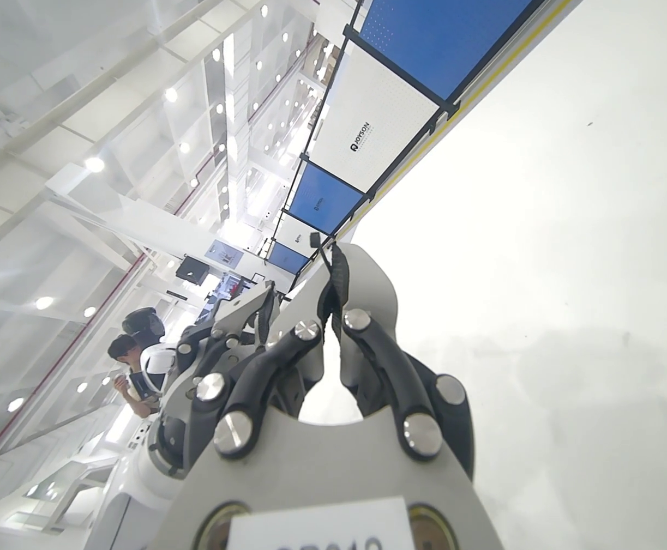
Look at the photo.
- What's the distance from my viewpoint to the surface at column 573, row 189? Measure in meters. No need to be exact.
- 0.18 m or so.
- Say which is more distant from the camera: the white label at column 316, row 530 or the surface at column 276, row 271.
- Looks like the surface at column 276, row 271.
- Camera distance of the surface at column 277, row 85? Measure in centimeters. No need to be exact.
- Estimated at 596 cm.
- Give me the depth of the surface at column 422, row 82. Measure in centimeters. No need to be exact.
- Estimated at 193 cm.
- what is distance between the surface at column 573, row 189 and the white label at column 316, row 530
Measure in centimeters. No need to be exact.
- That's roughly 26 cm.
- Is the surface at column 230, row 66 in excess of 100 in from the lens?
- Yes
